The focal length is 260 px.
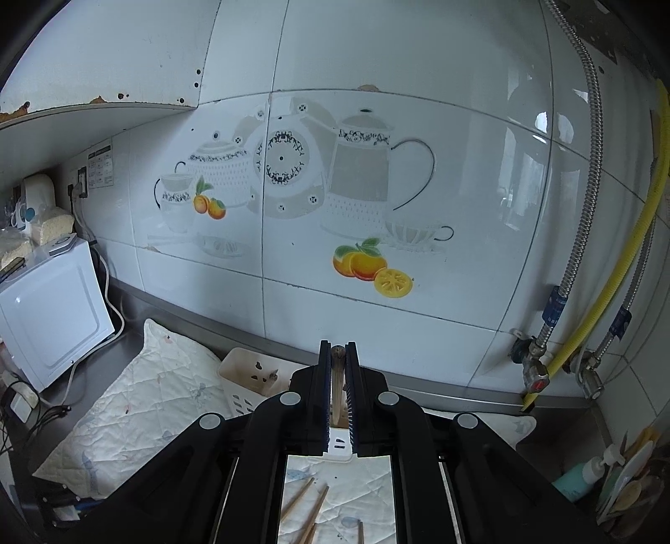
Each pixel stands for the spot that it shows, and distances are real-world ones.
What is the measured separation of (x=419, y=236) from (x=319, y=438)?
248 millimetres

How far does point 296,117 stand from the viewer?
25.0 cm

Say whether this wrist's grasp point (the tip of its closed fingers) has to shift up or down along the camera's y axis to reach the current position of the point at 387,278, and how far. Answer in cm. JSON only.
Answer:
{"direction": "up", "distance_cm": 4.4}

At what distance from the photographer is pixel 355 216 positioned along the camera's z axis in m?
0.284

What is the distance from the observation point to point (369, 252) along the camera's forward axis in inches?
11.71

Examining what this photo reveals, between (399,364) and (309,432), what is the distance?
311 millimetres

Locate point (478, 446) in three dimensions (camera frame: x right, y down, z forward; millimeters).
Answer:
(41, 46, 54)

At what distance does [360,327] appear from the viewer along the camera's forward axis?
0.346 metres

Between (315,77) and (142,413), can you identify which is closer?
(315,77)

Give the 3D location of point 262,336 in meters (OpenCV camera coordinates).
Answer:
(-0.118, 0.084, 0.407)

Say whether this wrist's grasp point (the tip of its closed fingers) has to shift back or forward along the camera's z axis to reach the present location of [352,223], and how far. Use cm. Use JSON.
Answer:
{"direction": "forward", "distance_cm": 16.0}

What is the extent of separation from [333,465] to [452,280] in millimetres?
313

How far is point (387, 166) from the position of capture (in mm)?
251

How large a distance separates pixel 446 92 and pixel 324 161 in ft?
0.524

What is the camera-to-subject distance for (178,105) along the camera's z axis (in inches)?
9.17

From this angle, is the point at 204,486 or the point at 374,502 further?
the point at 374,502

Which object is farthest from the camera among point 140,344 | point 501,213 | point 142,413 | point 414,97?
point 140,344

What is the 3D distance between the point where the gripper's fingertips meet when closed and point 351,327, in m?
0.223

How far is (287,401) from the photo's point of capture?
0.078 meters

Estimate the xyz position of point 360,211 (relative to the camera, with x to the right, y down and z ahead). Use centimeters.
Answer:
(3.0, -8.2, 28.0)

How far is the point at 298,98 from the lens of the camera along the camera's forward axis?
9.37 inches

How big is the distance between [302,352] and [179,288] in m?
0.265

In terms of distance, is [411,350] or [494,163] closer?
[494,163]

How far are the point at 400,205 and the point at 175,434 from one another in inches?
18.55

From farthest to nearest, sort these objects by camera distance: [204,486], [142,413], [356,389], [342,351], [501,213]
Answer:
[142,413] → [501,213] → [342,351] → [356,389] → [204,486]

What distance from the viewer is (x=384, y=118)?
227mm

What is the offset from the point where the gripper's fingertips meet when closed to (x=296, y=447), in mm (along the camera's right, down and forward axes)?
(-13, 14, -61)
